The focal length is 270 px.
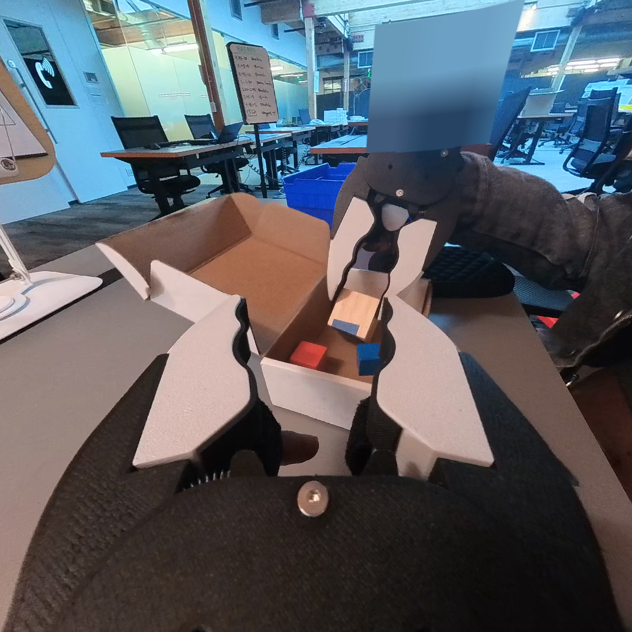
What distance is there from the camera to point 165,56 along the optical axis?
4.28 meters

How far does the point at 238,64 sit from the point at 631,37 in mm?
7314

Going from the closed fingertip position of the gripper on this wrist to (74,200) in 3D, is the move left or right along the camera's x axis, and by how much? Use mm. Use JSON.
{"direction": "left", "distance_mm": 3598}

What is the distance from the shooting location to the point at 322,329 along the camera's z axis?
0.921 ft

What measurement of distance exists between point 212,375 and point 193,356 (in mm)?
12

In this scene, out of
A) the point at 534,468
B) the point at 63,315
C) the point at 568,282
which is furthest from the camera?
the point at 63,315

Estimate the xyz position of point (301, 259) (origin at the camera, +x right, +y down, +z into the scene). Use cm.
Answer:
(-1.7, -6.3, 29.5)

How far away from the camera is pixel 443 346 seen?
92mm

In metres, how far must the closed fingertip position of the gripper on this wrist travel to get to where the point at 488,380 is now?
0.09

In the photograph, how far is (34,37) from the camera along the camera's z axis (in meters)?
3.33

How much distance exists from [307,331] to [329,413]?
8.4 centimetres

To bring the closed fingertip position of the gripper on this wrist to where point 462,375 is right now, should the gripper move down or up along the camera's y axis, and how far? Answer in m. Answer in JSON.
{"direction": "down", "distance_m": 0.028}

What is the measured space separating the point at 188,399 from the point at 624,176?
345.6 cm

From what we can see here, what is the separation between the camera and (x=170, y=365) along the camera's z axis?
0.08 m

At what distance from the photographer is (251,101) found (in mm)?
1430

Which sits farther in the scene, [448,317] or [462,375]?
[448,317]

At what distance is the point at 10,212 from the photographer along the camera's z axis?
3.30 meters

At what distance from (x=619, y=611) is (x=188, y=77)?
21.954 feet

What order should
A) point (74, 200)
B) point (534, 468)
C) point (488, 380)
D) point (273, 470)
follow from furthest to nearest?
point (74, 200) > point (273, 470) > point (488, 380) > point (534, 468)

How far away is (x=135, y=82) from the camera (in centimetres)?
409.5

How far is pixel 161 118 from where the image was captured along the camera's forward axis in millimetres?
4412

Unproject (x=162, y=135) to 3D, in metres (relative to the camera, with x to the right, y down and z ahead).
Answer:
(-1.629, -1.908, 2.807)

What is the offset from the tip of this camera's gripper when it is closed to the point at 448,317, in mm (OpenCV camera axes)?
(153, 11, 160)

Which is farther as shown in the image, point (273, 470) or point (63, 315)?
point (63, 315)

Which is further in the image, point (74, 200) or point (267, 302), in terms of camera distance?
point (74, 200)

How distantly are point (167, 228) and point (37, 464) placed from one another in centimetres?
20.0

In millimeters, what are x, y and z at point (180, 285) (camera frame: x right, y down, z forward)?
(-98, -22, 191)
